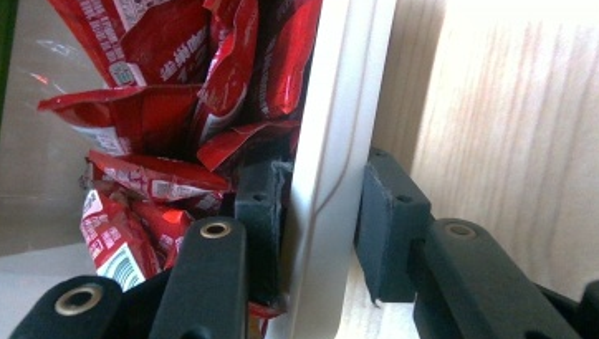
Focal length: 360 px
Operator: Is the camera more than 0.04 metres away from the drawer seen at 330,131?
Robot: yes
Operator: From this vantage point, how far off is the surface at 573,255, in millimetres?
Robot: approx. 94 millimetres
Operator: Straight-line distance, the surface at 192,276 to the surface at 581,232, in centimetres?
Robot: approx. 9.4 centimetres
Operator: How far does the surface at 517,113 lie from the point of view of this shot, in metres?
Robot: approx. 0.105 metres
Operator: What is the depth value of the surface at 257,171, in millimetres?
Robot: approx. 86 millimetres
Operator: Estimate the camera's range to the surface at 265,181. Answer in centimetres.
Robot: approx. 8.2 centimetres
